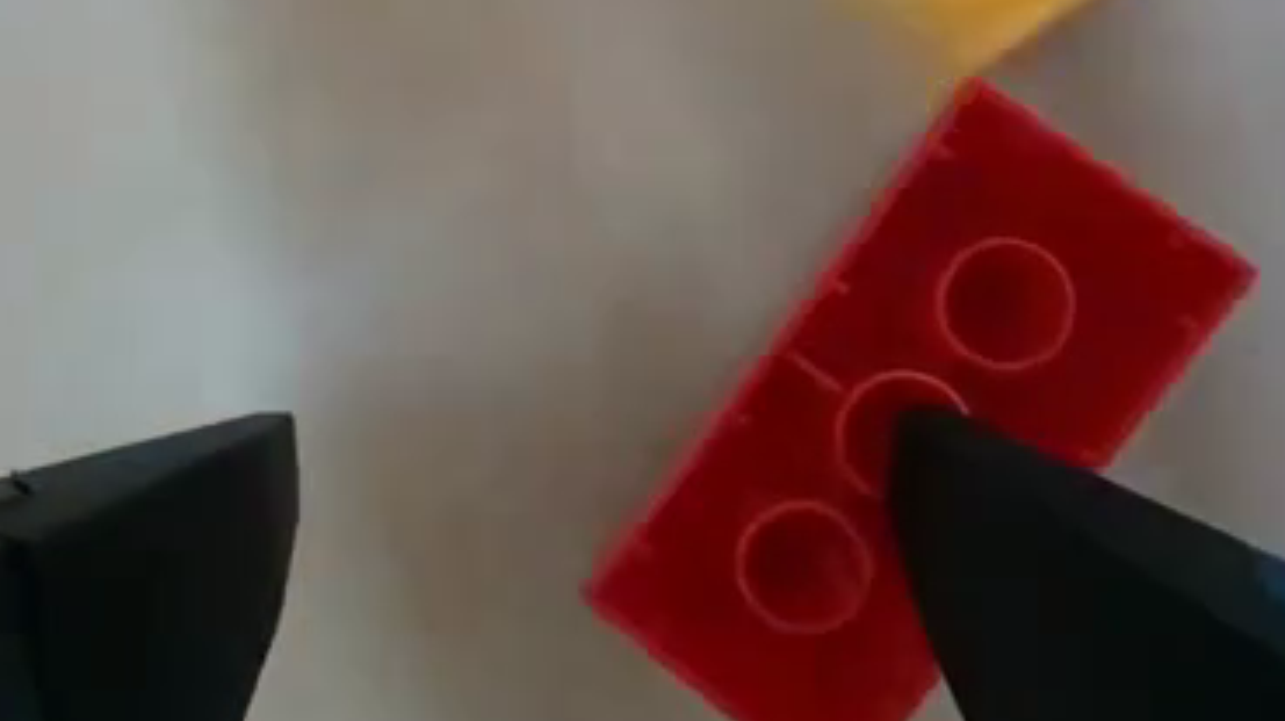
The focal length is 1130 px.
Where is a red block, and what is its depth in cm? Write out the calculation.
Pixel: (1025, 294)
Endpoints: (708, 699), (1116, 174)
Size in the image = sqrt((1116 - 708)**2 + (699 - 174)**2) = 665 px
Physical size ~ 6.6 cm
Distance from the camera = focal length * physical size / size in the image = 1130 * 6.6 / 665 = 11.2 cm
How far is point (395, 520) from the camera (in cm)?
13.4
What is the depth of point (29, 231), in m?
0.141
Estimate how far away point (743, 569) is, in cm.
11.2
